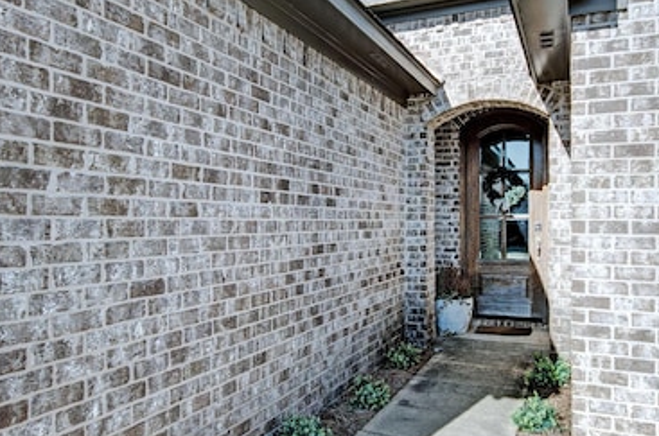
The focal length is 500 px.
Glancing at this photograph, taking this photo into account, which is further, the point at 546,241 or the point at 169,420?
the point at 546,241

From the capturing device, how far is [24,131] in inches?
88.3

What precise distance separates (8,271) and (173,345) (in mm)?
1100

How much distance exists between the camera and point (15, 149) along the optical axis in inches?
86.8

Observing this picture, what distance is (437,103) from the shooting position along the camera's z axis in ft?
22.5

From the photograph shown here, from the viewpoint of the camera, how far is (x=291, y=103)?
4316 millimetres

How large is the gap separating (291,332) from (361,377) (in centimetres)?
147

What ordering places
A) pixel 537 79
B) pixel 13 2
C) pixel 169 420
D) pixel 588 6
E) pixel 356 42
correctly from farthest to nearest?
pixel 537 79 → pixel 356 42 → pixel 588 6 → pixel 169 420 → pixel 13 2

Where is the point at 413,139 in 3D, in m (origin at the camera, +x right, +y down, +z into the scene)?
(1.22, -1.13, 7.06)

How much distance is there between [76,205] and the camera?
2464mm

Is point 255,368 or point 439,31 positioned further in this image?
point 439,31

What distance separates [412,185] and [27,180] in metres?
5.45

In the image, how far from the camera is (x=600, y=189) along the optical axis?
12.0 feet

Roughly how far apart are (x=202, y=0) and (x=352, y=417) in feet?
12.1

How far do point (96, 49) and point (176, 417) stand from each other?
2.10 metres

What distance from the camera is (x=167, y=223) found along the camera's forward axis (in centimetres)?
300

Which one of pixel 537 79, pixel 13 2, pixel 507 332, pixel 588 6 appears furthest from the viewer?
pixel 507 332

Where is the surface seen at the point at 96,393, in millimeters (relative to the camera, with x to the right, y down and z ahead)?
(-1140, 863, 2583)

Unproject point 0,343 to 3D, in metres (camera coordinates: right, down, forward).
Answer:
(-1.34, 0.51, 2.17)

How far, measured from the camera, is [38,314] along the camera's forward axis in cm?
231

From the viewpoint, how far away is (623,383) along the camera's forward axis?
11.7 ft

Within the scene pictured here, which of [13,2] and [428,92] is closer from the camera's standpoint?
[13,2]

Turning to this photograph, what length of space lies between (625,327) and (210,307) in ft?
9.66
